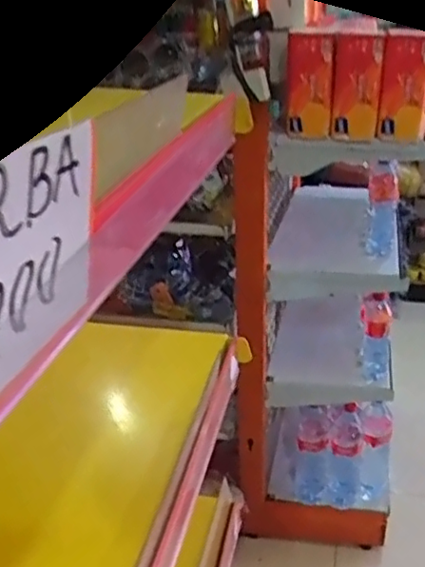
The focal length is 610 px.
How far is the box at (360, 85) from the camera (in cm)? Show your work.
Edge pixels: (360, 31), (354, 140)
Real size ≈ 21.5 cm
Size in the image = √((360 − 354)² + (140 − 31)²) = 109 px
Distance = focal length × real size / size in the image = 610 × 21.5 / 109 = 120.3 cm
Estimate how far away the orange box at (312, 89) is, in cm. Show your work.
Edge pixels: (311, 27), (307, 138)
Real size ≈ 22.7 cm
Size in the image = √((311 − 307)² + (138 − 27)²) = 111 px
Distance = focal length × real size / size in the image = 610 × 22.7 / 111 = 124.7 cm
